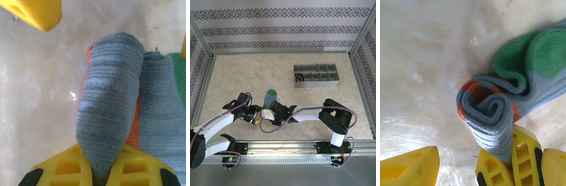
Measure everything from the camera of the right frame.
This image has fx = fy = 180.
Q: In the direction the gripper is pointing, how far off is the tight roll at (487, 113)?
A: ~0.9 in
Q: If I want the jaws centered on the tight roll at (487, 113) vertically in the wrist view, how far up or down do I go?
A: 0.5 in up
